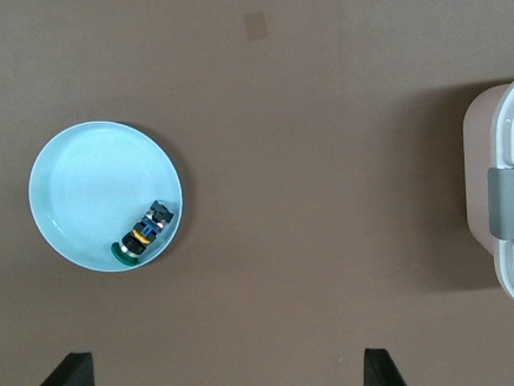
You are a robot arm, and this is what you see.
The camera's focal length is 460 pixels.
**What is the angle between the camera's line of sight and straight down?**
~12 degrees.

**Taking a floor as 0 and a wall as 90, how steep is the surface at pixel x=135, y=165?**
~2 degrees.

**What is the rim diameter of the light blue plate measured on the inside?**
~17.6 centimeters.

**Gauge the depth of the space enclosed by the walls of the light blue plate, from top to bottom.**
~1.6 centimeters.

